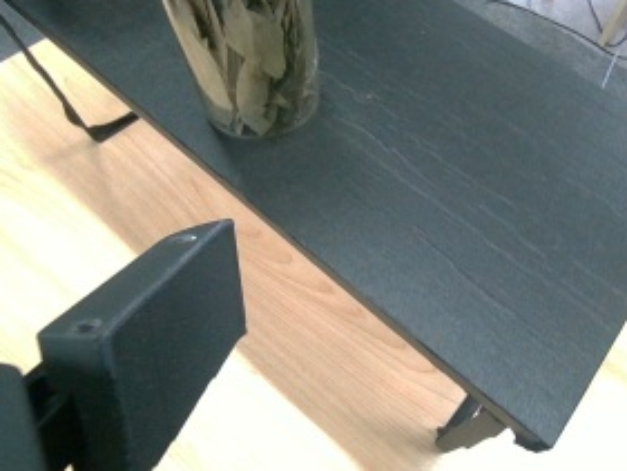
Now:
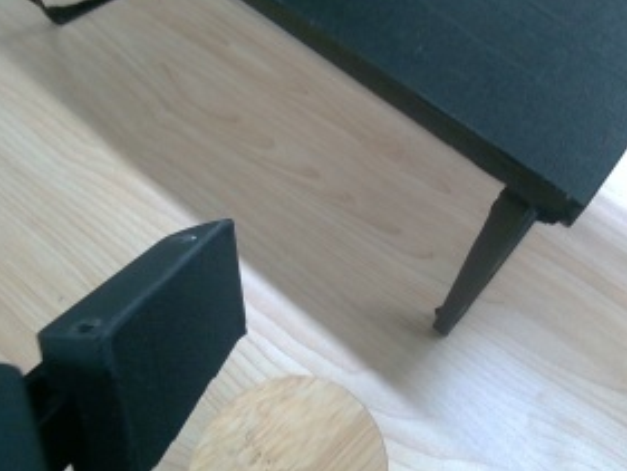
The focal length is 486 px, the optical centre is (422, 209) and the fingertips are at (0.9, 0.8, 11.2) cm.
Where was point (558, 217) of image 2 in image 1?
[530, 446]
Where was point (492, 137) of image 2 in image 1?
[468, 373]
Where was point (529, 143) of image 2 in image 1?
[502, 381]
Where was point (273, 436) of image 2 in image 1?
out of view
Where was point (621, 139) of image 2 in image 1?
[587, 377]
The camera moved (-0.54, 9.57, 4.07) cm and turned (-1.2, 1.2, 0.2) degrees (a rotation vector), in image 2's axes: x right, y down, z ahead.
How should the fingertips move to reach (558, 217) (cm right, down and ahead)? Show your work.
In image 1: (530, 446)
Lens distortion: small
Without the rotation = (530, 446) rotated by (1.2, -1.2, -0.2) degrees = (519, 432)
Shift in y = 432 - 217 = 215 px
Pixels from centre = 432 - 209 = 223 px
Depth = (focal length * move down - pixels from centre * move ahead) / shift = (486 * 9.57 - 223 * 4.07) / 215 = (4651.02 - 907.61) / 215 = 3743.41 / 215 = 17.4 cm
Right of the camera = (x - centre x) * depth / focal length = (558 - 422) * 17.4 / 486 = 4.9 cm
Down from the camera = (y - centre y) * depth / focal length = (217 - 209) * 17.4 / 486 = 0.3 cm
Offset = (right, down, depth) - fingertips = (4.9, 0.3, 17.4) - (0.9, 0.8, 11.2) = (4.0, -0.5, 6.2) cm
Between the fingers? no
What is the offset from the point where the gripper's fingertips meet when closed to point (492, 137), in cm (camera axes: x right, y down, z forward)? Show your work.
In image 1: (468, 373)
Lens distortion: small
Without the rotation = (468, 373) rotated by (1.2, -1.2, -0.2) degrees = (458, 361)
Shift in y = 361 - 137 = 224 px
Pixels from centre = 361 - 209 = 152 px
Depth = (focal length * move down - pixels from centre * move ahead) / shift = (486 * 9.57 - 152 * 4.07) / 224 = (4651.02 - 618.64) / 224 = 4032.38 / 224 = 18.0 cm
Right of the camera = (x - centre x) * depth / focal length = (492 - 422) * 18.0 / 486 = 2.6 cm
Down from the camera = (y - centre y) * depth / focal length = (137 - 209) * 18.0 / 486 = -2.7 cm
Offset = (right, down, depth) - fingertips = (2.6, -2.7, 18.0) - (0.9, 0.8, 11.2) = (1.7, -3.5, 6.8) cm
Between the fingers? no
